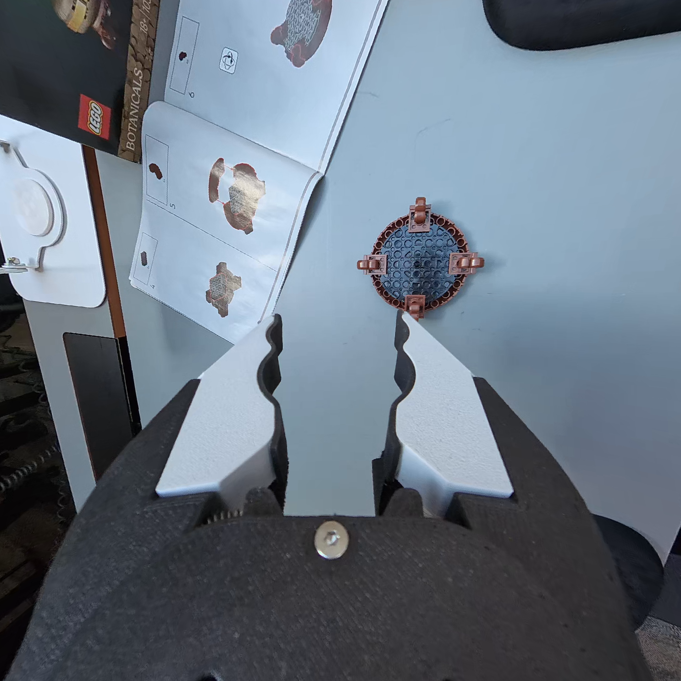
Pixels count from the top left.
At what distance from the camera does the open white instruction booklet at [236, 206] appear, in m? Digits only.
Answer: 0.268
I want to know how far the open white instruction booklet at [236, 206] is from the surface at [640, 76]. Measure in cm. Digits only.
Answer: 30.4
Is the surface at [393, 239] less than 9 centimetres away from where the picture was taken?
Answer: No.
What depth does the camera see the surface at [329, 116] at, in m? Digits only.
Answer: 0.235
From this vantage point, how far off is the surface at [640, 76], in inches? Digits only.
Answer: 7.2
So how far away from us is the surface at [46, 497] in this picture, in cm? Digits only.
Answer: 182.4
